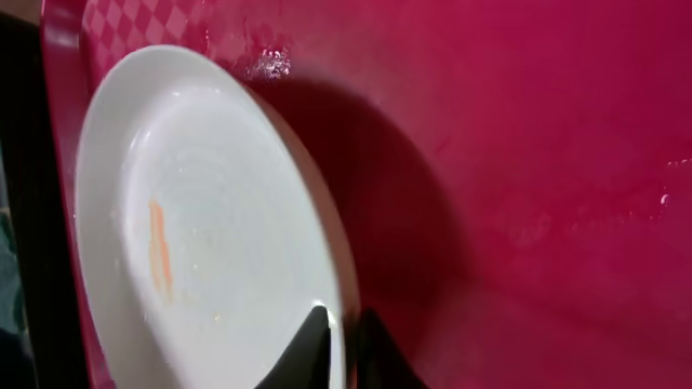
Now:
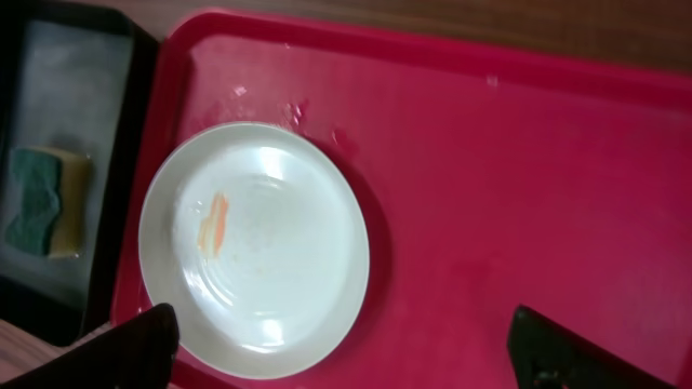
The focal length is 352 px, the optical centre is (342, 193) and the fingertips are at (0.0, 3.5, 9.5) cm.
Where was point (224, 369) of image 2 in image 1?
out of view
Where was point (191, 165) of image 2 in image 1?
[115, 174]
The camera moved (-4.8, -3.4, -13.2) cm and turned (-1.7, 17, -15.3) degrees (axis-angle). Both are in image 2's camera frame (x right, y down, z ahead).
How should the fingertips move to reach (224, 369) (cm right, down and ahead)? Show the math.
In image 1: out of view, so can't triangulate
Depth by eye ≈ 26.2 cm
Right of the camera ≈ -8.9 cm
Down from the camera ≈ 13.2 cm
Offset = (right, down, depth) - fingertips = (-8.9, 13.2, 26.2) - (0.0, 3.5, 9.5) = (-8.9, 9.7, 16.7) cm
Between the fingers? no
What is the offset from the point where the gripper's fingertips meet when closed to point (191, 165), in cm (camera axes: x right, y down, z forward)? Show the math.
In image 1: (115, 174)
Lens distortion: small
Corrected for the turn = (115, 174) rotated by (1.7, -17, 15.3) degrees = (-54, 62)
Shift in x = -54 - 191 = -245 px
Pixels from centre = -54 - 342 = -396 px
Depth = (focal length · move right - pixels from centre · move ahead) / shift = (352 · (-4.8) - (-396) · (-13.2)) / (-245) = (-1689.6 - 5227.2) / (-245) = -6916.8 / (-245) = 28.2 cm
Right of the camera = (x - centre x) · depth / focal length = (191 - 342) · 28.2 / 352 = -12.1 cm
Down from the camera = (y - centre y) · depth / focal length = (165 - 193) · 28.2 / 352 = -2.2 cm
Offset = (right, down, depth) - fingertips = (-12.1, -2.2, 28.2) - (0.0, 3.5, 9.5) = (-12.1, -5.7, 18.7) cm
Between the fingers? no
